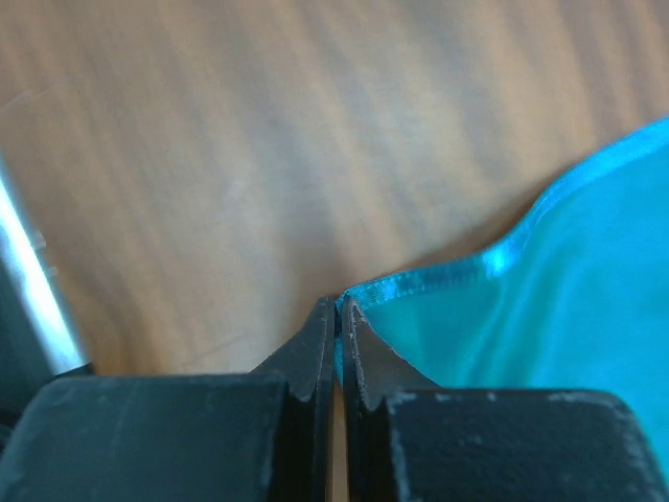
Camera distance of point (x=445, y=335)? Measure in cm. 14.6
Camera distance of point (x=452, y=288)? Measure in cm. 14.5
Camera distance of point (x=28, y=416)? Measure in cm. 3.2
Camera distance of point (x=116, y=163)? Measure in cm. 14.9
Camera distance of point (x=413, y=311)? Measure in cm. 14.7
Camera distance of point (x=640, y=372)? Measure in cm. 14.8
